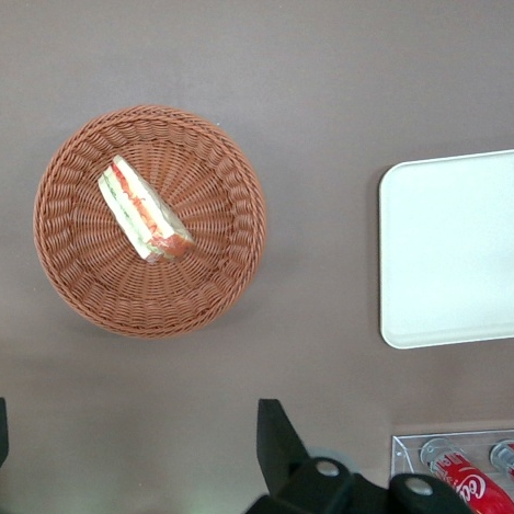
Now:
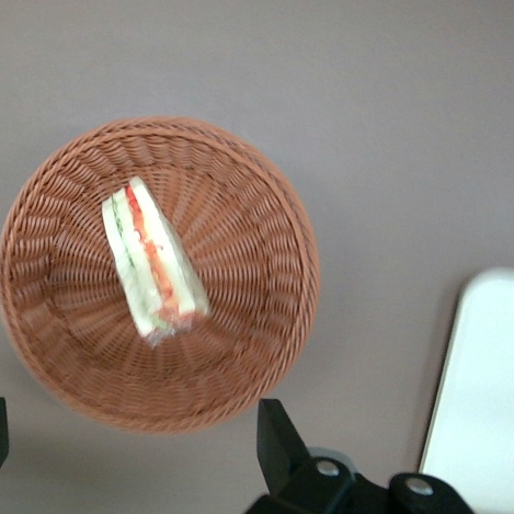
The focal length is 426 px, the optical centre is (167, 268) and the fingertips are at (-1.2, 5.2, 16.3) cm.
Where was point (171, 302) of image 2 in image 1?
[157, 232]
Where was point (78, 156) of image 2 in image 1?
[72, 150]
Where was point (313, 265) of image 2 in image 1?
[257, 189]
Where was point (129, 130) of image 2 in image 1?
[104, 123]
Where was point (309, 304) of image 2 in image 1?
[261, 217]
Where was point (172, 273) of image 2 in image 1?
[154, 214]
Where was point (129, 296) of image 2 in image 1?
[129, 236]
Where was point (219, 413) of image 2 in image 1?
[216, 309]
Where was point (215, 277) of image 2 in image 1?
[191, 215]
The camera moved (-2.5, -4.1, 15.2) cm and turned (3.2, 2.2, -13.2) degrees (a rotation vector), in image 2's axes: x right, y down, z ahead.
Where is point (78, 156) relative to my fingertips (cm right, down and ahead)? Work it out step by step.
Match in image 1: (72, 150)
Lens distortion: small
Without the rotation = (72, 150) rotated by (-3.2, -2.2, 13.2) degrees = (83, 154)
Shift in x = 83 - 78 = 5 px, too small to triangulate
Depth by eye: about 37.2 cm
Right of the camera = (x - centre x) * depth / focal length = (78 - 167) * 37.2 / 426 = -7.8 cm
Down from the camera = (y - centre y) * depth / focal length = (156 - 268) * 37.2 / 426 = -9.8 cm
From the fingertips = (right, down, depth) - fingertips = (-7.8, -9.8, 37.2) - (-1.2, 5.2, 16.3) = (-6.6, -15.0, 20.9) cm
Would closing now pinch that exact spot? no
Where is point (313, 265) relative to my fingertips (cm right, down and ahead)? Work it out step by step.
Match in image 1: (257, 189)
Lens distortion: small
Without the rotation = (257, 189) rotated by (-3.2, -2.2, 13.2) degrees = (252, 234)
Shift in x = 252 - 313 = -61 px
Pixels from centre = 252 - 167 = 85 px
Depth = (focal length * move right - pixels from centre * move ahead) / shift = (426 * (-2.5) - 85 * 15.2) / (-61) = (-1065 - 1292) / (-61) = -2357 / (-61) = 38.6 cm
Right of the camera = (x - centre x) * depth / focal length = (313 - 167) * 38.6 / 426 = 13.2 cm
Down from the camera = (y - centre y) * depth / focal length = (265 - 268) * 38.6 / 426 = -0.3 cm
From the fingertips = (right, down, depth) - fingertips = (13.2, -0.3, 38.6) - (-1.2, 5.2, 16.3) = (14.4, -5.5, 22.3) cm
Would closing now pinch that exact spot? no
